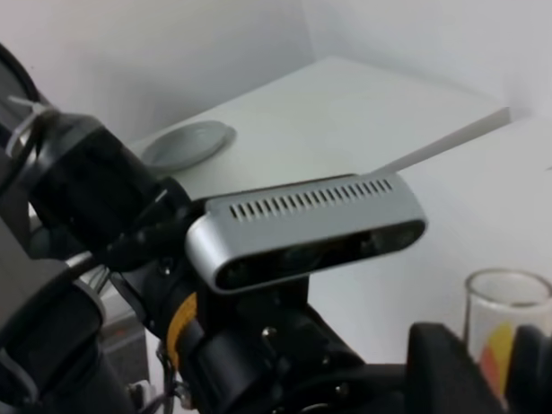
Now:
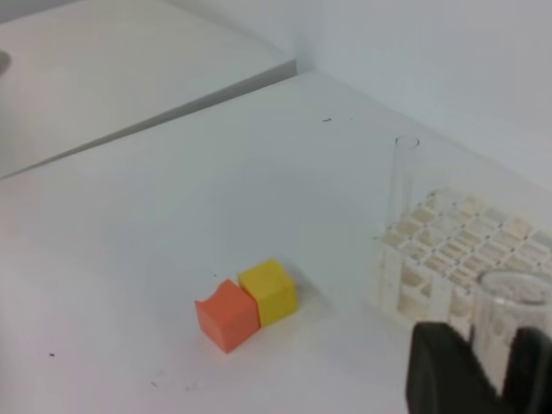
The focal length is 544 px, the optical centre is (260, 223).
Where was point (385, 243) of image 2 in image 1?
out of view
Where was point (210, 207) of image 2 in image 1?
[439, 256]
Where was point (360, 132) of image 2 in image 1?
out of view
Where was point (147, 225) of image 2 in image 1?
[377, 275]
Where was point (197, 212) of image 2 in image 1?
[427, 262]
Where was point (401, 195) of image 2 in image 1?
out of view
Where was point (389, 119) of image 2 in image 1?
out of view
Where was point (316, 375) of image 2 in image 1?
out of view
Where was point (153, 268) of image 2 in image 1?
[387, 317]
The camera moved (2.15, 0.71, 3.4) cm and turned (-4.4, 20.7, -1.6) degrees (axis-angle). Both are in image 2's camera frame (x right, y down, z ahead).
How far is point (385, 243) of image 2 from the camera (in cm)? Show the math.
In image 1: out of view, so can't triangulate
Estimated depth ≈ 37.1 cm
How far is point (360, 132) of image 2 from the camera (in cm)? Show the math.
In image 1: out of view, so can't triangulate
Estimated depth ≈ 58.5 cm
